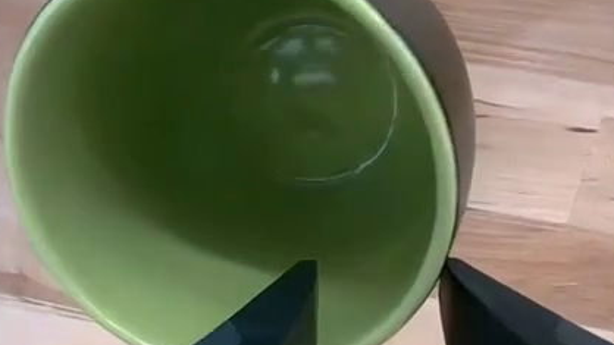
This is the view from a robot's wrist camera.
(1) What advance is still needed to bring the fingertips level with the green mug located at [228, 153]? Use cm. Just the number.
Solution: 6.1
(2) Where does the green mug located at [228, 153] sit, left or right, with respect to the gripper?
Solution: left
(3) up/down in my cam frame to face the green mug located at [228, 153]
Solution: up
